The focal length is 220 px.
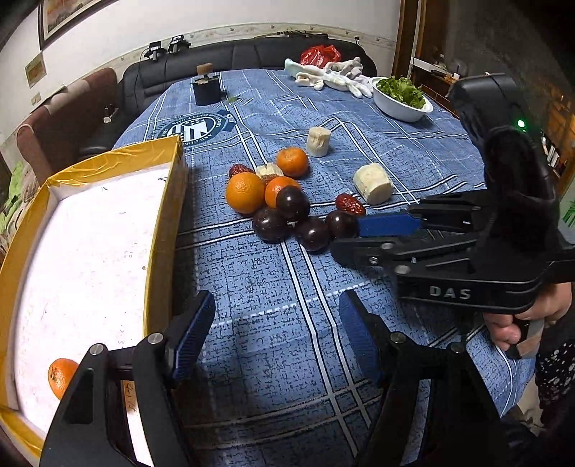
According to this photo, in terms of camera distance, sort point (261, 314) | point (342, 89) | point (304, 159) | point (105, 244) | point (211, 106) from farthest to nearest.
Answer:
point (342, 89) > point (211, 106) > point (304, 159) > point (105, 244) > point (261, 314)

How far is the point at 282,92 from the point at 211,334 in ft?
1.632

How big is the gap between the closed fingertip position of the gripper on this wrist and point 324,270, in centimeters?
5.2

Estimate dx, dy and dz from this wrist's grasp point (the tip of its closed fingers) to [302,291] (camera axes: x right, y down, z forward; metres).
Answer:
(0.019, 0.006, 0.025)

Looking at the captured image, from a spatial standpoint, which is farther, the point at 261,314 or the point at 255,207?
the point at 255,207

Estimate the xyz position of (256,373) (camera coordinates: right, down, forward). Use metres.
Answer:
(-0.012, 0.085, 0.118)

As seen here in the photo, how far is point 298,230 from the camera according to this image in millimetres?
173

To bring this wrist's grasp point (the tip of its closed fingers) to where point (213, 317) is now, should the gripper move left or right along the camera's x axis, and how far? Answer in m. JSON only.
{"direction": "left", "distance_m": 0.033}

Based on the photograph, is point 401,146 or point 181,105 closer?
point 401,146

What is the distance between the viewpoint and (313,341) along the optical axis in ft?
0.430

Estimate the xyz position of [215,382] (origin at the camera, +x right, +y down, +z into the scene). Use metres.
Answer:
(-0.038, 0.092, 0.113)

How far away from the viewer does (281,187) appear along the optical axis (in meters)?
0.182

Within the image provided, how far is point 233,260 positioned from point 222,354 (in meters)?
0.073

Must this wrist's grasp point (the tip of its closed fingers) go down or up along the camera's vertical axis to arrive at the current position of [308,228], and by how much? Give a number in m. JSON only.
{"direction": "up", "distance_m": 0.040}

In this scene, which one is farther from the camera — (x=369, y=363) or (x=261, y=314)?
(x=261, y=314)

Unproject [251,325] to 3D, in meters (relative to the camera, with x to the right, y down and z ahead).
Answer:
(-0.017, 0.060, 0.138)

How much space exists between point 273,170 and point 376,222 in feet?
0.341

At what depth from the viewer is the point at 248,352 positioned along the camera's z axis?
0.127m

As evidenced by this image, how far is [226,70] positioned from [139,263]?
1.463 metres

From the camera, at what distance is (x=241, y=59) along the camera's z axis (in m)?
1.080

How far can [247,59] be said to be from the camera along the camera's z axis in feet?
3.560

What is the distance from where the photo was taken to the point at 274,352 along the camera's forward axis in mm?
127

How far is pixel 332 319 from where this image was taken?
14.0cm

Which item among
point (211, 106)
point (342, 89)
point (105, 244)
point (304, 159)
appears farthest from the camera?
point (342, 89)

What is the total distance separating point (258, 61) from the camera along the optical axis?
3.641 ft

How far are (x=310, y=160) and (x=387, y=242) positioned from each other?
0.495 feet

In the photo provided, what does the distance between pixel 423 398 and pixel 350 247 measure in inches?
5.01
